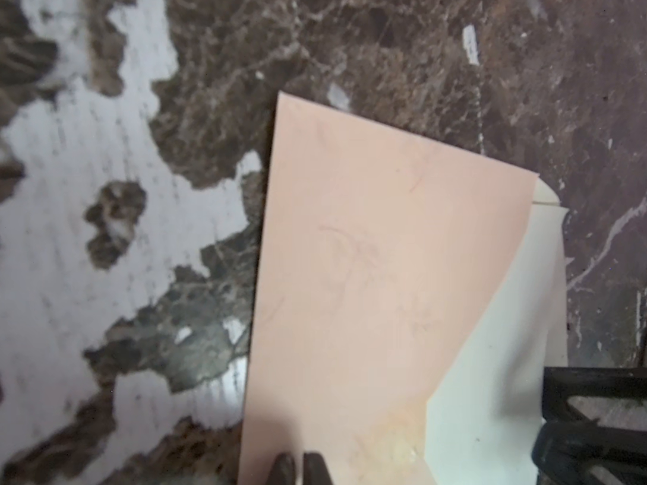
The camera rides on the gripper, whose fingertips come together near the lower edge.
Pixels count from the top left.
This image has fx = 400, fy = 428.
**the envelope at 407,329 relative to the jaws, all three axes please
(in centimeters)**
3.4 centimeters to the right, 1.5 centimeters up, 3.4 centimeters forward

